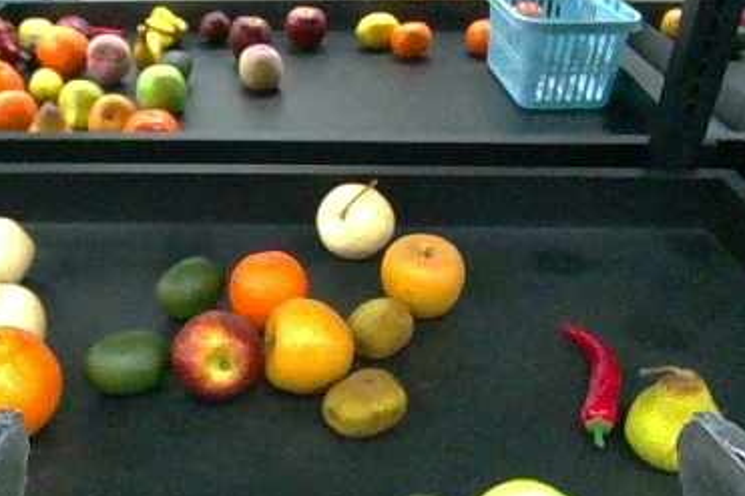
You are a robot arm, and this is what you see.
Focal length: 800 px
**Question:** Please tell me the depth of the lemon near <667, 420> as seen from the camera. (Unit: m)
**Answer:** 0.624

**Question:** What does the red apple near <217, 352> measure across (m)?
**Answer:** 0.079

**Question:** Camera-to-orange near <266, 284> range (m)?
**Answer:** 0.783

